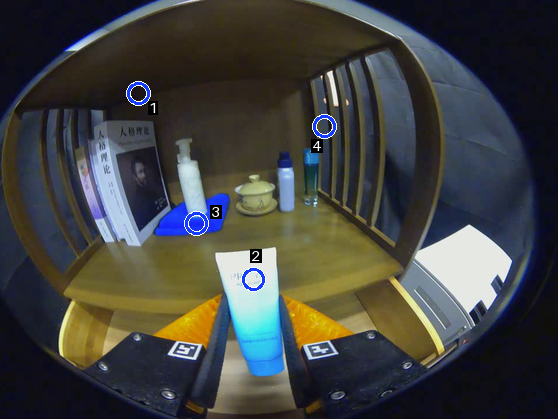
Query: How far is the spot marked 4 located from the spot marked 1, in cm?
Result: 46.6 centimetres
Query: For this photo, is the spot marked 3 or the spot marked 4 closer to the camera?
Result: the spot marked 3
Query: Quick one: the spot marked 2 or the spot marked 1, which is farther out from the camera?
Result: the spot marked 1
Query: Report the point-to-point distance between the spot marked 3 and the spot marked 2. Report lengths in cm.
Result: 24.7 centimetres
